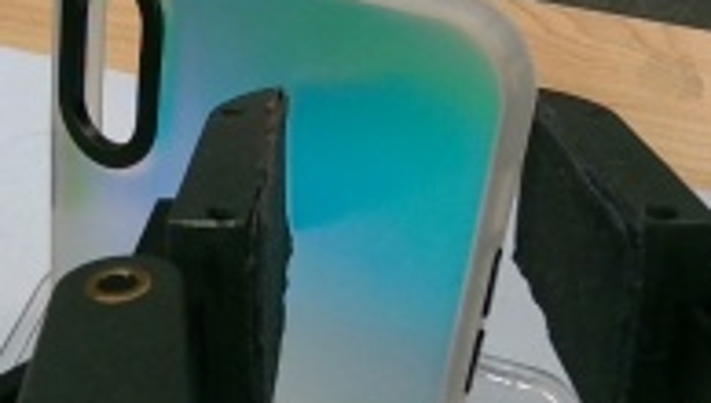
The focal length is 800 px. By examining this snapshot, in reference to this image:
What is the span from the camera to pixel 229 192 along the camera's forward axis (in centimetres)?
7.9

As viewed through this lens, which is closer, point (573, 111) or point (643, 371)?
point (643, 371)

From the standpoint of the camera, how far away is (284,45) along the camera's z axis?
0.117 meters

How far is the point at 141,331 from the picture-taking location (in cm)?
6.5

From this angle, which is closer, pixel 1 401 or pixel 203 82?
pixel 1 401

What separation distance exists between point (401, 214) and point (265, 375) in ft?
0.132

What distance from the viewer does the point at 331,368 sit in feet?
0.426

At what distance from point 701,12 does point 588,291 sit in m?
1.270

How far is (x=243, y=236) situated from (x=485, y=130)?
0.043 m

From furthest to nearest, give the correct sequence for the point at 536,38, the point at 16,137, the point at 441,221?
the point at 536,38 → the point at 16,137 → the point at 441,221

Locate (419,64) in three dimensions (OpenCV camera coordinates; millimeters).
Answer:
(9, -18, 106)

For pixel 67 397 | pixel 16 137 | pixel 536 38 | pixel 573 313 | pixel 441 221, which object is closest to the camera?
pixel 67 397

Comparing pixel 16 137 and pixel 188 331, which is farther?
pixel 16 137

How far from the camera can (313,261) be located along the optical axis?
4.99 inches

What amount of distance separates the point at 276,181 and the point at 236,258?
0.020m

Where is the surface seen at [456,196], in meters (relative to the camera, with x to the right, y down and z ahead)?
(0.014, -0.001, 0.109)

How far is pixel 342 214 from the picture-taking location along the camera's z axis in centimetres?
12.1

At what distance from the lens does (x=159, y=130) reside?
0.137 m

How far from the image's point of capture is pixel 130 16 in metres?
0.313

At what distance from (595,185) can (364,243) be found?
45mm

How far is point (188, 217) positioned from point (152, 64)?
66mm

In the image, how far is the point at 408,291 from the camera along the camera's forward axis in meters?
0.118

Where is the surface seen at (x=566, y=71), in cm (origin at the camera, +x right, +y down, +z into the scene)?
(8.1, -5.0, 30.5)
